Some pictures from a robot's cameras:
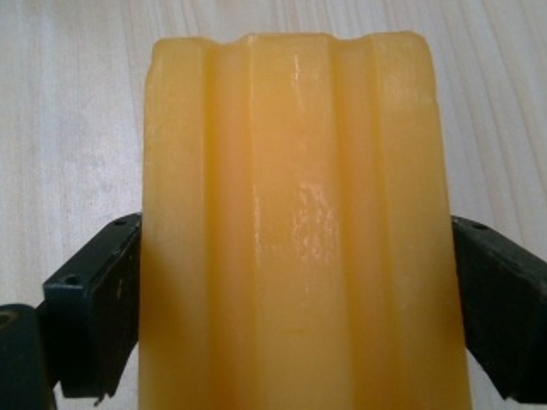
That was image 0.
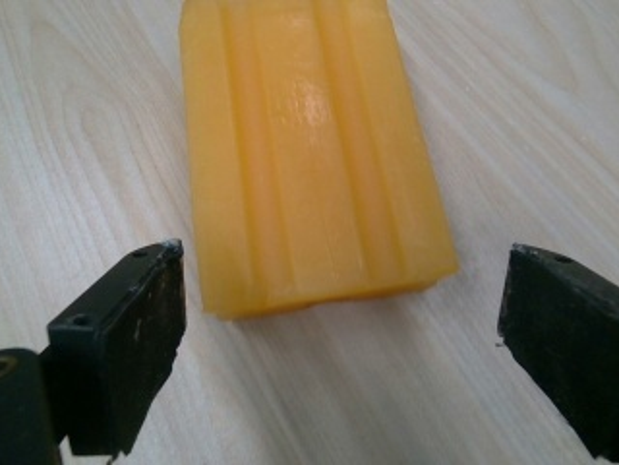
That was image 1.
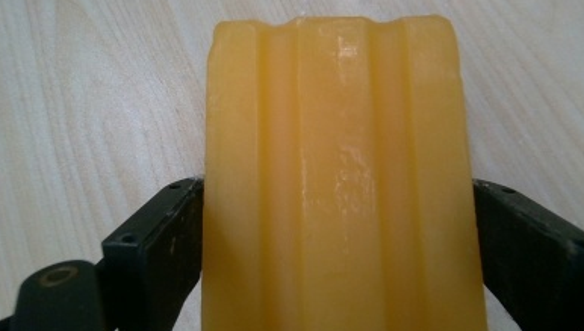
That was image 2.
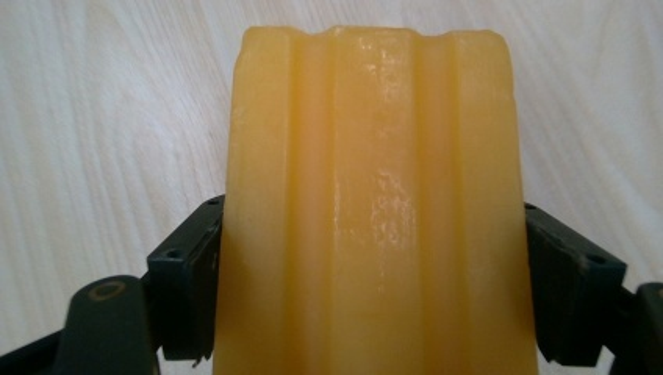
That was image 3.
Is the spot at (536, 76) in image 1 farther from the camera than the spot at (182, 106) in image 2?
yes
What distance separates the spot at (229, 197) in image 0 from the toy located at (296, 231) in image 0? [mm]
16
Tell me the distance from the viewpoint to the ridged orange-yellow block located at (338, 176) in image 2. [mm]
77
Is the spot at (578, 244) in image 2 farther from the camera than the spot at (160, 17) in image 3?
no
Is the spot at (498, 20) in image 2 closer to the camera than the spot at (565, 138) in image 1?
yes
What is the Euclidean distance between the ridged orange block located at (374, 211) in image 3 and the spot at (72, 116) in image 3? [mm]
119
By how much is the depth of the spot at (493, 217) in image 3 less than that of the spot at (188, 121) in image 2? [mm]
46
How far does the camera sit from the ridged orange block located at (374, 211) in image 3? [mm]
75
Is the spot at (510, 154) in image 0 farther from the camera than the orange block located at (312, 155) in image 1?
yes
